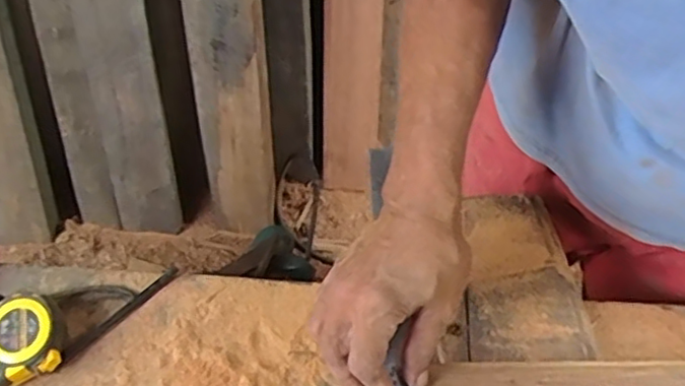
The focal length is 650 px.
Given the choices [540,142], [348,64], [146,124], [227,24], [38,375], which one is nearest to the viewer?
[38,375]

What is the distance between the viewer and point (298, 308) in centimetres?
57.5

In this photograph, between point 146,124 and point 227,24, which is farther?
point 146,124

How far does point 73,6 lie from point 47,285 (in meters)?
0.53

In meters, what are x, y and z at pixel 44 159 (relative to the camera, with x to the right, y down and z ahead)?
(-0.501, -0.055, 1.076)

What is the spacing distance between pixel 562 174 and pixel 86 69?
2.453 ft

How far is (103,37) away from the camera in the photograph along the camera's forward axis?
3.116 ft

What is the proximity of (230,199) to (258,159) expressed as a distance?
9.0 cm

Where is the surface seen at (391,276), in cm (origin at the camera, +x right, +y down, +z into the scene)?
(3.1, 5.4, 42.6)

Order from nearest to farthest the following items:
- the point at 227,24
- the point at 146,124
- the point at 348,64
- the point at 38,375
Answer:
the point at 38,375, the point at 227,24, the point at 146,124, the point at 348,64

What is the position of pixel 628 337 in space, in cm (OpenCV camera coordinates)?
(24.3, 12.3, 57.1)

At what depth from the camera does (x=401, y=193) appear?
45.3cm

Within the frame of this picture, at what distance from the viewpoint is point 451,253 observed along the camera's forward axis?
1.422ft

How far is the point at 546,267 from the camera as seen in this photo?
573 millimetres

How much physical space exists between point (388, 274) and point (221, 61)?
634 millimetres

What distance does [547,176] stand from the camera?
634 millimetres

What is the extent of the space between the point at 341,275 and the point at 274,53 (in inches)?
28.17

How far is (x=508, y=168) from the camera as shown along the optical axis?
663 mm

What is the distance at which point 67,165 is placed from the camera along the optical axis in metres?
1.10

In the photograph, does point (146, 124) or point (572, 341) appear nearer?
point (572, 341)

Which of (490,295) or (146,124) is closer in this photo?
(490,295)

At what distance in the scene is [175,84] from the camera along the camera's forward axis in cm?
113.5

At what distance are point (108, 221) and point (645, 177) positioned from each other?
0.96 meters
